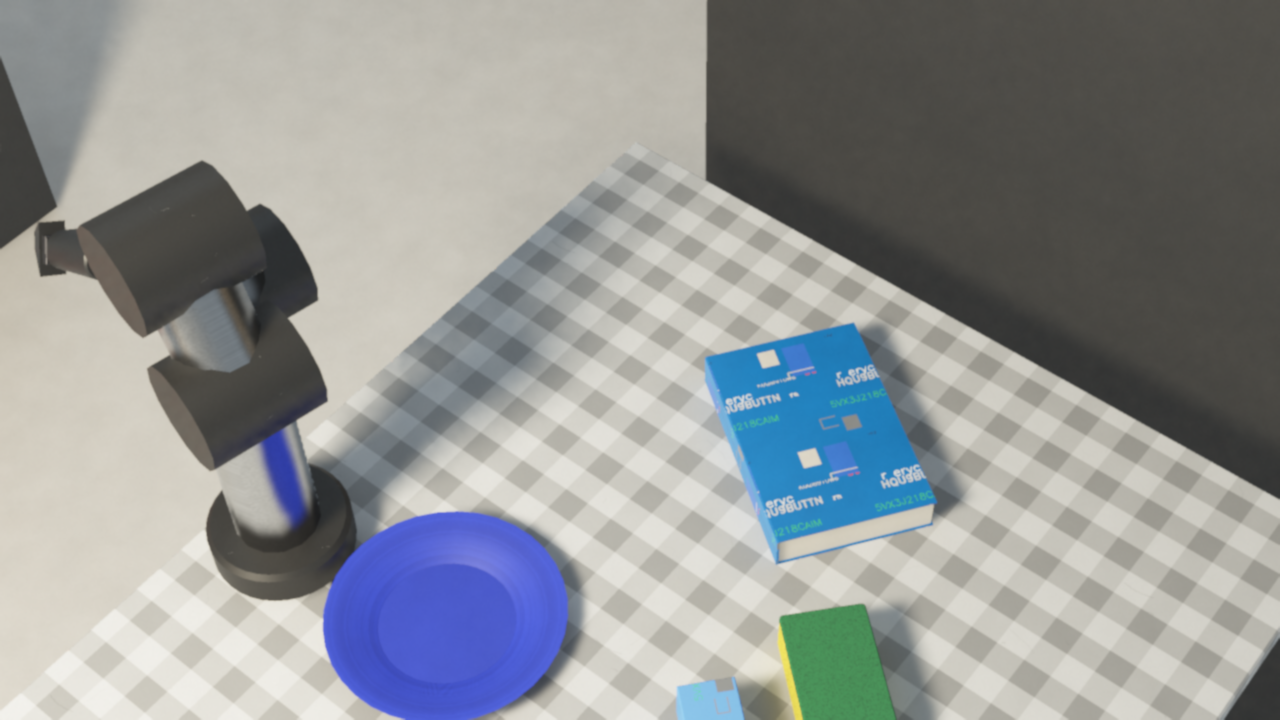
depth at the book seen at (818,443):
1.5 meters
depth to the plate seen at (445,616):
1.4 meters
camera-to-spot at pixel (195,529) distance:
2.3 meters
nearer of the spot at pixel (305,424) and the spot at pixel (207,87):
the spot at pixel (305,424)
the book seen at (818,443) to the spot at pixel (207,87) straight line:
1.6 meters
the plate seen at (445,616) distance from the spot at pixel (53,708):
0.3 meters
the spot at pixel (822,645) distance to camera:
1.4 meters
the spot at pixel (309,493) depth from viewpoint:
1.4 meters
